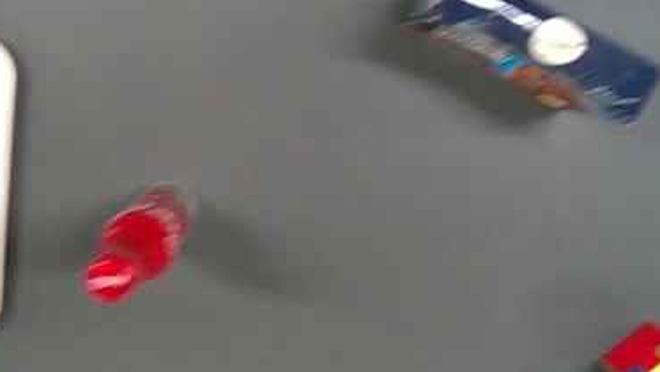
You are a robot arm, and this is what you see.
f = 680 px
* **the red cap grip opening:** 3.3cm
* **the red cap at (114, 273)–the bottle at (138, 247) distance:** 4.2cm
